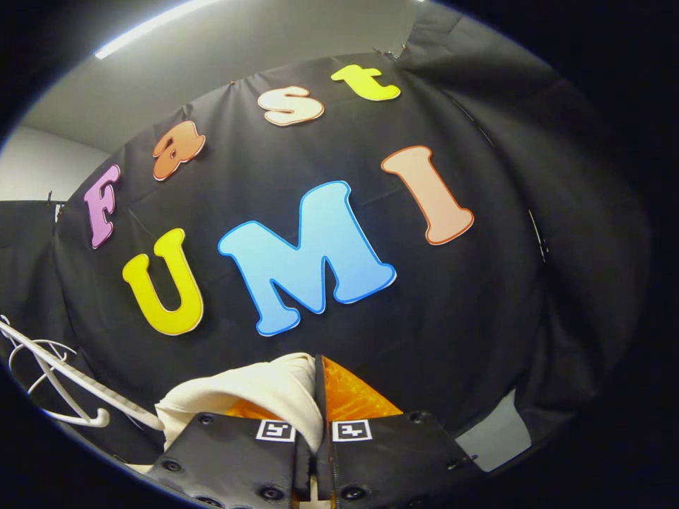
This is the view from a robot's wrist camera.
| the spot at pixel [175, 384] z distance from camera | 42.1 cm. |
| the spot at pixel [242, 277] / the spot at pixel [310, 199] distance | 26.1 cm. |
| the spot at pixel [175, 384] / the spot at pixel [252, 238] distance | 55.5 cm. |
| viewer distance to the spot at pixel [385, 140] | 53.0 cm. |
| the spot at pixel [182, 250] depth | 48.6 cm. |
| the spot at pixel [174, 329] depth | 46.2 cm. |
